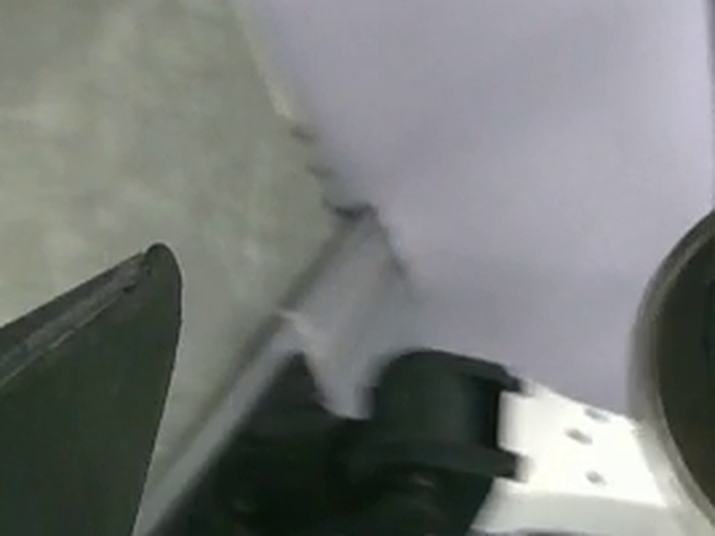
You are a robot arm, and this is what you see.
In this image, the depth of the point at [513, 180] is roughly 77.6 centimetres.
When the point at [110, 489] and the point at [182, 246] are compared by camera distance, the farther is the point at [182, 246].
Looking at the point at [257, 494] and the point at [601, 108], what sits nearer the lens is the point at [257, 494].
The point at [625, 270] appears at a camera distance of 78.1 centimetres.
